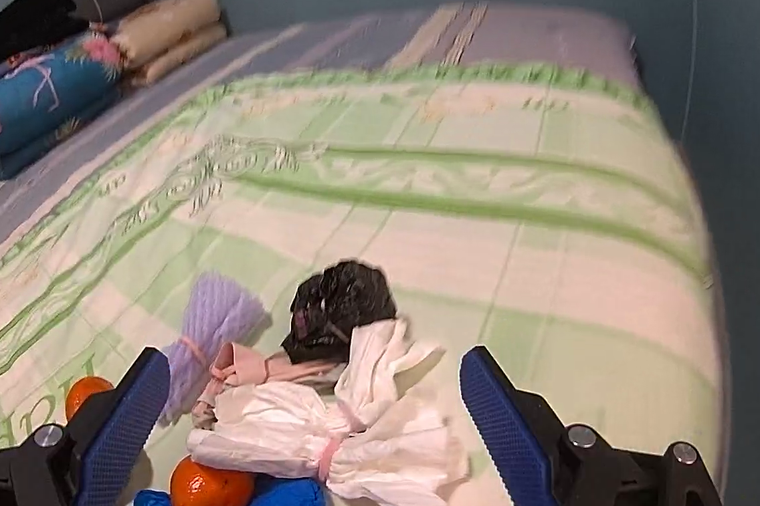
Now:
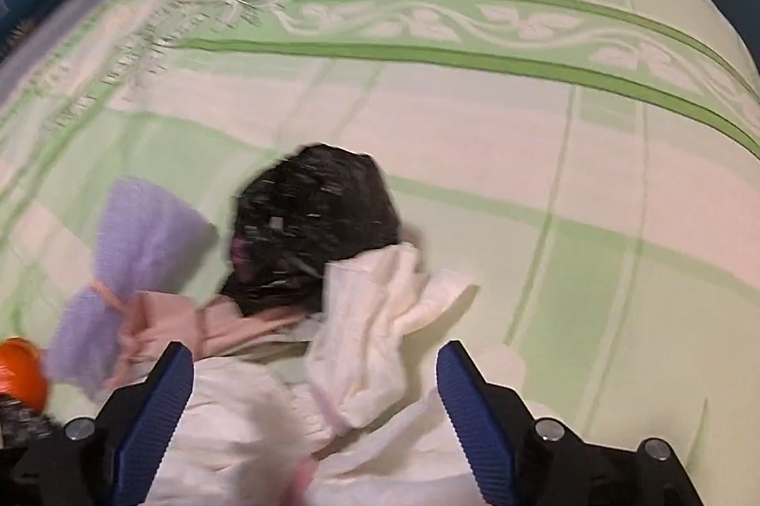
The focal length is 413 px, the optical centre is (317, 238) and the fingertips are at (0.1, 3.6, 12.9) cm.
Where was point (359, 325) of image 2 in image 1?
[370, 363]
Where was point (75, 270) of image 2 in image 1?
[150, 336]
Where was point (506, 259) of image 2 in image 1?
[462, 332]
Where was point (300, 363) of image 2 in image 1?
[331, 392]
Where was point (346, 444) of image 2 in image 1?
[359, 431]
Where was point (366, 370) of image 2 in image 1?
[373, 390]
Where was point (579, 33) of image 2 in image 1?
[531, 182]
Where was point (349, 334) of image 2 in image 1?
[363, 368]
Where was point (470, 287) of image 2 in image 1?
[438, 349]
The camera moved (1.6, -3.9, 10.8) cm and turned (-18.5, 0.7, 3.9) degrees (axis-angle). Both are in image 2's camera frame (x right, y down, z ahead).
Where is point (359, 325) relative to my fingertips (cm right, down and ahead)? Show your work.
Same point in image 1: (370, 363)
Lens distortion: small
With the camera's turn undone = (370, 363) rotated by (18.5, -0.7, -3.9) degrees = (366, 223)
Shift in y = 223 - 325 = -102 px
Pixels from centre = 223 - 238 = -15 px
Depth = (focal length × move down - pixels from centre × move ahead) / shift = (413 × (-3.9) - (-15) × 10.8) / (-102) = (-1610.7 - (-162)) / (-102) = -1448.7 / (-102) = 14.2 cm
Right of the camera = (x - centre x) × depth / focal length = (359 - 317) × 14.2 / 413 = 1.4 cm
Down from the camera = (y - centre y) × depth / focal length = (325 - 238) × 14.2 / 413 = 3.0 cm
From the fingertips = (right, down, depth) - fingertips = (1.4, 3.0, 14.2) - (0.1, 3.6, 12.9) = (1.3, -0.6, 1.3) cm
Between the fingers? maybe
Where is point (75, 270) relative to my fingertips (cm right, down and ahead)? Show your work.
Same point in image 1: (150, 336)
Lens distortion: too large to triangulate
Estimated depth ≈ 26.6 cm
Right of the camera ≈ -17.9 cm
Down from the camera ≈ 2.3 cm
From the fingertips = (right, down, depth) - fingertips = (-17.9, 2.3, 26.6) - (0.1, 3.6, 12.9) = (-18.0, -1.3, 13.7) cm
Between the fingers? no
